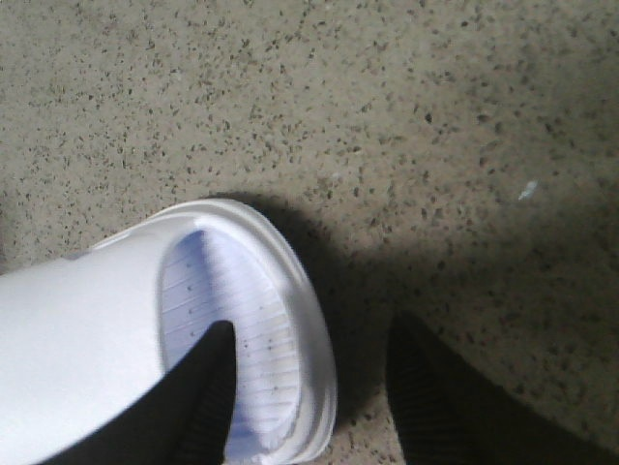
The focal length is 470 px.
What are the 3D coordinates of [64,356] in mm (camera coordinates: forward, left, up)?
(157, 82, -44)

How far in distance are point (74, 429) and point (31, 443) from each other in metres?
0.018

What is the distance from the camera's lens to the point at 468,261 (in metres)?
0.140

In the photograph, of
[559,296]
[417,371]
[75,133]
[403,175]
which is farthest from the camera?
[75,133]

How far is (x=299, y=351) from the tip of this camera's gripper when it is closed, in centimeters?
1.8

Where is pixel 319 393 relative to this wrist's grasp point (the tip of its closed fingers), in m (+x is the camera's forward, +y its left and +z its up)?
(0.015, -0.001, -0.016)

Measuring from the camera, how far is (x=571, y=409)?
0.124 meters

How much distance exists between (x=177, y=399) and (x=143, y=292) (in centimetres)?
8.2

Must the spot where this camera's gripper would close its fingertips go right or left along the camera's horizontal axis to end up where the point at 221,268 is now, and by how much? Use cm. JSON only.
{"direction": "left", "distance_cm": 3.3}

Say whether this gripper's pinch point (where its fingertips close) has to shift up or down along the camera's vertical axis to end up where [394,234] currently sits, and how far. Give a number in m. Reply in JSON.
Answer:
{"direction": "up", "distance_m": 0.028}

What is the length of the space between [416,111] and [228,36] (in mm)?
93

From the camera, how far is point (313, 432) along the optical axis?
136mm

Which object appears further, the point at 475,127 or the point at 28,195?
the point at 28,195

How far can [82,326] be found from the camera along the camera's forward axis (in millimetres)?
158

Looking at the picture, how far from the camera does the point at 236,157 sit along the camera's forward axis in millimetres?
192

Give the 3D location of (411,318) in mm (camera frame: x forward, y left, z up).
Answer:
(110, -23, -22)

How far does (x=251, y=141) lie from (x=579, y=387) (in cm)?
13.6

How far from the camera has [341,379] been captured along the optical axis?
159 mm

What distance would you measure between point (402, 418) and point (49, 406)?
0.118 meters

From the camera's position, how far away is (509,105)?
0.138 meters

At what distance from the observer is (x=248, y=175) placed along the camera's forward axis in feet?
0.616

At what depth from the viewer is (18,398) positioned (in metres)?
0.158

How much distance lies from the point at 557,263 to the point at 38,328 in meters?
0.166

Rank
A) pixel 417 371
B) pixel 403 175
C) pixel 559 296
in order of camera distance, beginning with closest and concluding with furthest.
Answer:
pixel 417 371, pixel 559 296, pixel 403 175

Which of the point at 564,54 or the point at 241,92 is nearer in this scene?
the point at 564,54

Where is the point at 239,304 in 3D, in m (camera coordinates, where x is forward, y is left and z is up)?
(0.163, 0.025, -0.028)

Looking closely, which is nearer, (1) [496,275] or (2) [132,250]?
(1) [496,275]
